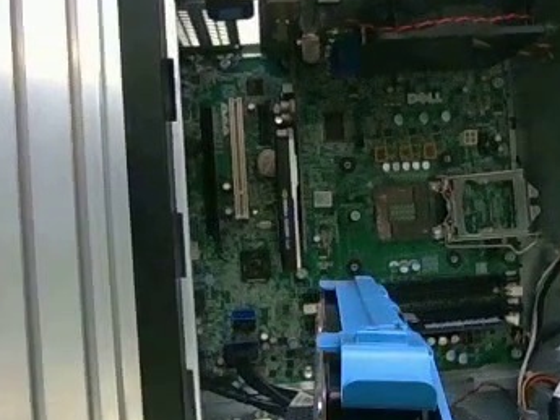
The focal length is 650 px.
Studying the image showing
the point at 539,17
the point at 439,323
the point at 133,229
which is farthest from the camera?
the point at 439,323

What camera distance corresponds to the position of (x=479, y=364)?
0.473 m

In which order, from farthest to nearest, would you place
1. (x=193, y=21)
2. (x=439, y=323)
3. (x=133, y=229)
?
(x=439, y=323)
(x=193, y=21)
(x=133, y=229)

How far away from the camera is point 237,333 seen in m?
0.467

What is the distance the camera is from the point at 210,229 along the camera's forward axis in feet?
1.524

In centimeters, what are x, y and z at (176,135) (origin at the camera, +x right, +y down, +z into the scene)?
(-5.0, -3.6, 31.6)

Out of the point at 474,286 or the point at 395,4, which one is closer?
the point at 395,4

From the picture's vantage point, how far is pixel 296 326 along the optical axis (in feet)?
1.535

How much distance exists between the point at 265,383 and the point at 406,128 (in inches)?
8.15

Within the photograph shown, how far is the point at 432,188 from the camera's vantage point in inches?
18.48

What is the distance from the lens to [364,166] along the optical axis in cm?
47.0

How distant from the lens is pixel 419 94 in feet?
1.542

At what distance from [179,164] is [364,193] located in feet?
0.620

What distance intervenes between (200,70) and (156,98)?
164 mm

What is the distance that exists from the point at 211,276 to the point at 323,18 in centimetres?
20.2

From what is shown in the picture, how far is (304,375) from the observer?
467 mm

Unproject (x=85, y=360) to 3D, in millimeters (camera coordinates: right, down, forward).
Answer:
(-141, 110, 484)

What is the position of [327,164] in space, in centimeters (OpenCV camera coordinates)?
(3.5, -3.3, 47.0)

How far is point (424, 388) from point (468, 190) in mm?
370

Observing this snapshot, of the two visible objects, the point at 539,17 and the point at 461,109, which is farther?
the point at 461,109

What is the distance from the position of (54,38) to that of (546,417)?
445 millimetres

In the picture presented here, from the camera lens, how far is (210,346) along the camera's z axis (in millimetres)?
467
